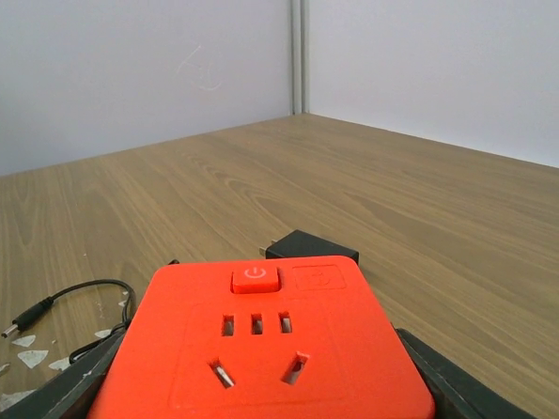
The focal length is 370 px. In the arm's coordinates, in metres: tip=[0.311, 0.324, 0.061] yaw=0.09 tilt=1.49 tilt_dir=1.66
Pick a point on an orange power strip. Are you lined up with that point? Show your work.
Orange power strip: at (261, 354)
Spot straight below the gripper: (261, 353)
Error right in the image ≈ 0.001 m
Error up in the image ≈ -0.017 m
Image right, in the arm's axes = (cos(yaw), sin(yaw)) = (cos(0.09), sin(0.09)) = (0.996, 0.090)
Image up, in the arm's axes = (-sin(yaw), cos(yaw)) = (-0.090, 0.996)
Move = error right × image right + error up × image up = 0.001 × (0.996, 0.090) + (-0.017) × (-0.090, 0.996) = (0.003, -0.017) m
Goal = tip + move = (0.311, 0.324) + (0.003, -0.017) = (0.314, 0.307) m
Length of the move = √(0.003² + (-0.017)²) = 0.017 m
Lined up (within 0.02 m)? 0.017 < 0.02, so yes
